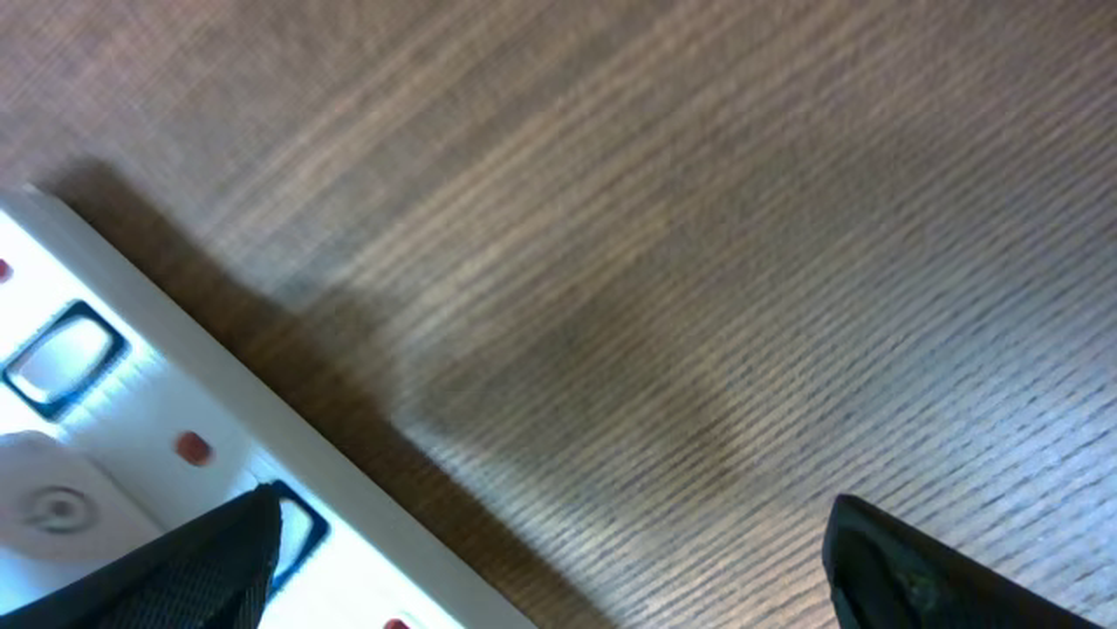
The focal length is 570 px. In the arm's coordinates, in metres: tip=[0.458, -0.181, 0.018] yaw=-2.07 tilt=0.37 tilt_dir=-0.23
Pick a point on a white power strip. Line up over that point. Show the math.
White power strip: at (381, 575)
Going straight down, the gripper lands at: (565, 466)
Offset right in the picture ≈ -0.033 m
Offset up in the picture ≈ -0.017 m
Picture right, in the arm's axes = (cos(yaw), sin(yaw)) = (cos(-2.07), sin(-2.07)) = (-0.479, -0.878)
Picture up, in the arm's axes = (-sin(yaw), cos(yaw)) = (0.878, -0.479)
Move = offset right · picture right + offset up · picture up = -0.033 · (-0.479, -0.878) + (-0.017) · (0.878, -0.479) = (0.001, 0.037) m
New position = tip + move = (0.458, -0.181) + (0.001, 0.037) = (0.459, -0.144) m
Distance to move = √(0.001² + 0.037²) = 0.037 m
Lined up before moving (within 0.02 m)? 0.037 ≥ 0.02, so no
